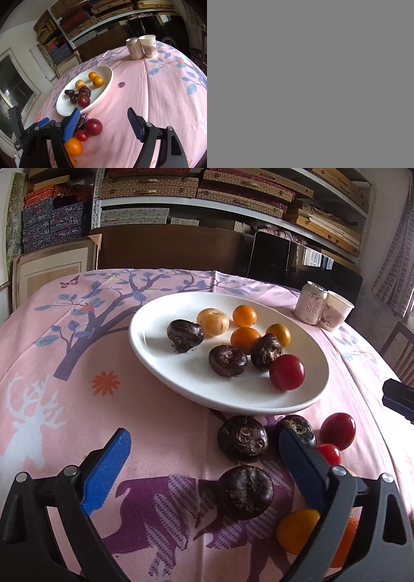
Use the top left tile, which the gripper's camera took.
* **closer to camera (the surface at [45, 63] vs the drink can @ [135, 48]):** The drink can @ [135, 48].
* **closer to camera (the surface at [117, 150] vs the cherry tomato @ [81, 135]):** The surface at [117, 150].
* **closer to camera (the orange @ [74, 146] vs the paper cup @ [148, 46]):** The orange.
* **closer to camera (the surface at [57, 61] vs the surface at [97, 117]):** The surface at [97, 117].
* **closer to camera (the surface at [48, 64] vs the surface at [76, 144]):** The surface at [76, 144].
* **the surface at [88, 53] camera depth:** 1.142 meters.
